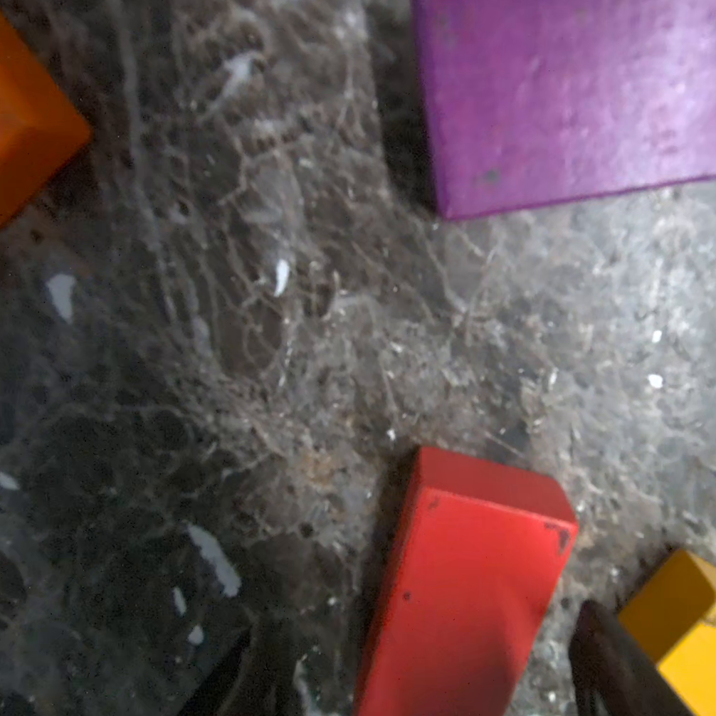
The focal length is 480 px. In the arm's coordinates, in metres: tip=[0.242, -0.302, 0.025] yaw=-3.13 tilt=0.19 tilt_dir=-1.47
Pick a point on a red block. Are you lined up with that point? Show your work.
Red block: at (486, 526)
Going straight down, the gripper lands at: (424, 623)
Error right in the image ≈ 0.011 m
Error up in the image ≈ 0.024 m
Image right, in the arm's axes = (cos(yaw), sin(yaw)) = (cos(-3.13), sin(-3.13)) = (-1.000, -0.012)
Image up, in the arm's axes = (-sin(yaw), cos(yaw)) = (0.012, -1.000)
Move = error right * image right + error up * image up = 0.011 * (-1.000, -0.012) + 0.024 * (0.012, -1.000) = (-0.011, -0.024) m
Goal = tip + move = (0.242, -0.302) + (-0.011, -0.024) = (0.231, -0.326) m
Distance to move = sqrt((-0.011)^2 + (-0.024)^2) = 0.026 m
Lined up (within 0.02 m)? 0.026 >= 0.02, so no
